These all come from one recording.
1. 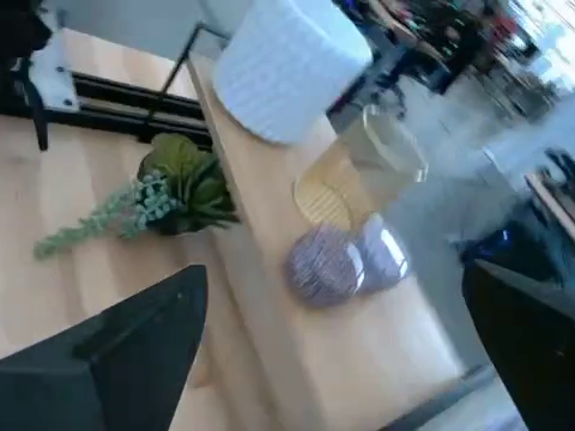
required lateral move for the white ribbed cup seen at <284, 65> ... Left.
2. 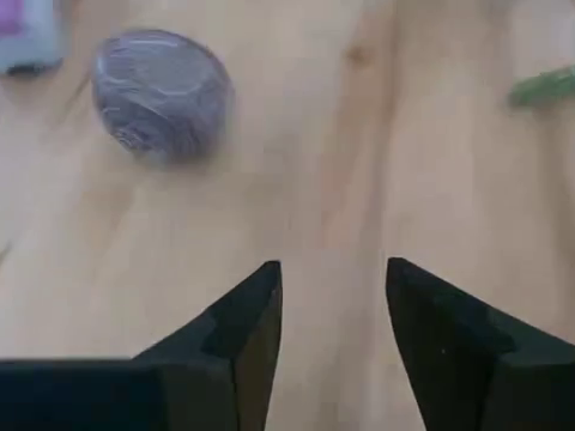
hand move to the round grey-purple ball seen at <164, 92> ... 7.0 centimetres to the left, 4.6 centimetres up and 8.1 centimetres forward.
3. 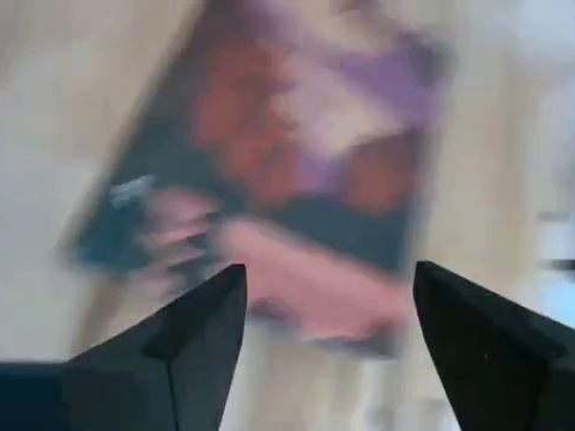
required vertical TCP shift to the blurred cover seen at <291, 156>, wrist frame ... 0.6 centimetres up.
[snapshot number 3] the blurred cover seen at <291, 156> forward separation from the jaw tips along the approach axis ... 13.4 centimetres.
